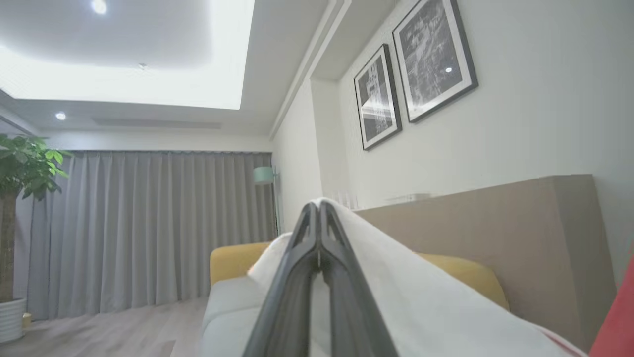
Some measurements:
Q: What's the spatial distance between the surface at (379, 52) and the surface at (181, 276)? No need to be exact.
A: 3.5 metres
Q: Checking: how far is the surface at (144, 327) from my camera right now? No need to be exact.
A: 2.3 metres
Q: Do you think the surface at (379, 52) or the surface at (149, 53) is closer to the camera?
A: The surface at (379, 52)
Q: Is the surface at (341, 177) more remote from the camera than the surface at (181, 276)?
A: No
